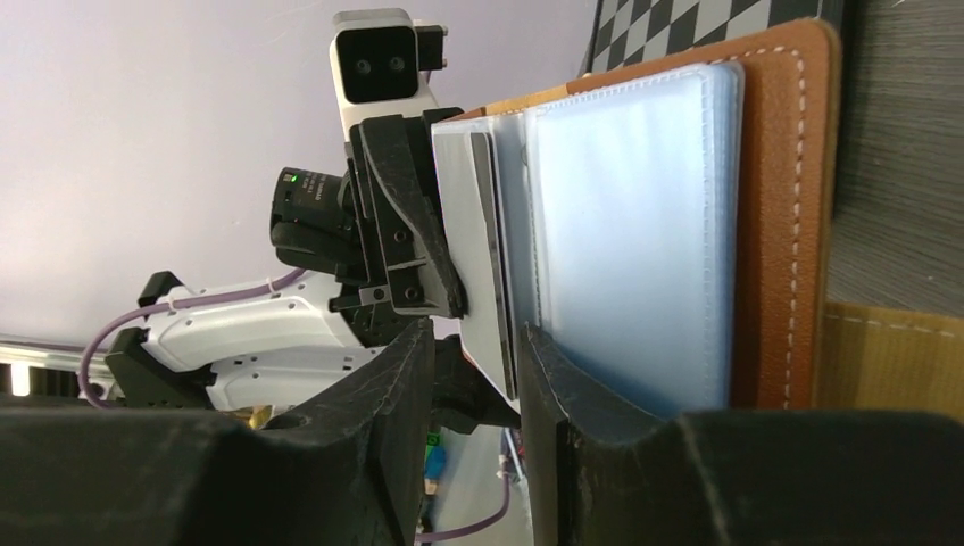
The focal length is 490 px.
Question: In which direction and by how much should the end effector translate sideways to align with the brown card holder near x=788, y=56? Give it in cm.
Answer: 4.9 cm right.

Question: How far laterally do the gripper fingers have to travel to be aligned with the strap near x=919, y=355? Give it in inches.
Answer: 2.8 in right.

